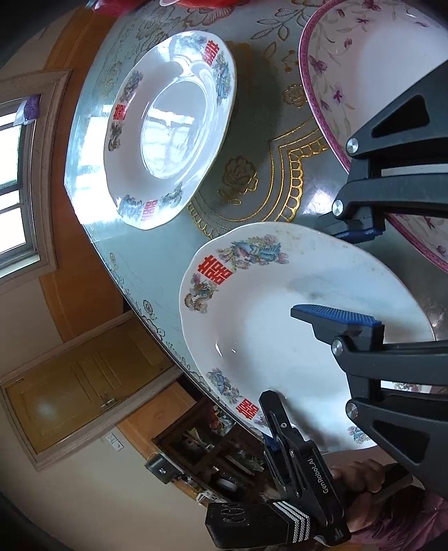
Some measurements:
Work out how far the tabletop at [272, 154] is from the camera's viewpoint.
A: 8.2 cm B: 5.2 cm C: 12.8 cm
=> C
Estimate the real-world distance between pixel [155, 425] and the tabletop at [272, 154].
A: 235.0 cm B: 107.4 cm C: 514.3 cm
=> A
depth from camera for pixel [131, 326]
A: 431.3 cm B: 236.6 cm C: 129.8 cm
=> B
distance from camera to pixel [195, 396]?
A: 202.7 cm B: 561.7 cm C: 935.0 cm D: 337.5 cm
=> A
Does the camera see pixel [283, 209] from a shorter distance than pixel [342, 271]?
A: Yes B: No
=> B
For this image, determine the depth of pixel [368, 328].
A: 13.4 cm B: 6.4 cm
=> B
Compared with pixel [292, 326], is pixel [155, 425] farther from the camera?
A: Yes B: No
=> A
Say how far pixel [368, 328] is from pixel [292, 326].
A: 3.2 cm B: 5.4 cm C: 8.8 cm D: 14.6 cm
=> C
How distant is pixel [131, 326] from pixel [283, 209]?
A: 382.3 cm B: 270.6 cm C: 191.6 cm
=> B
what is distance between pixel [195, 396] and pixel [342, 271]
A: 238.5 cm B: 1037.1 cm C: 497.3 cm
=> A
